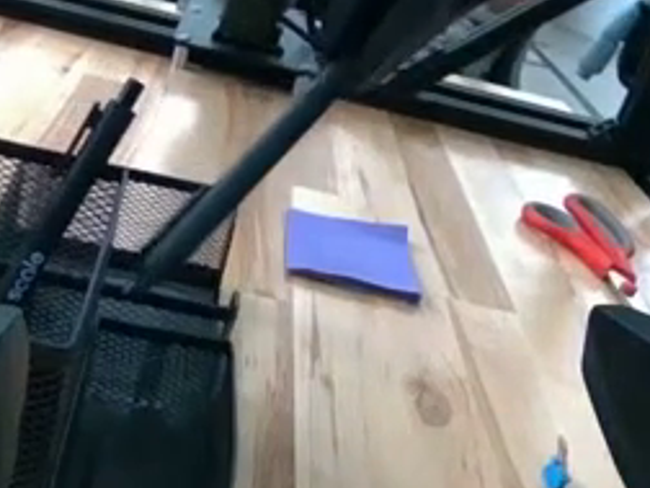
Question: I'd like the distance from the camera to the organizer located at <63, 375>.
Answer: 210 millimeters.

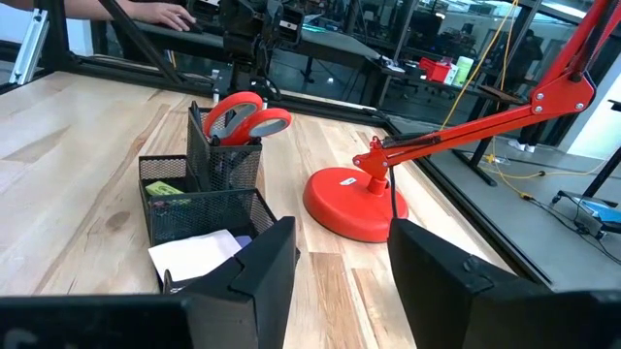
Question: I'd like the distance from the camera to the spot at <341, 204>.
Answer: 402 millimeters.

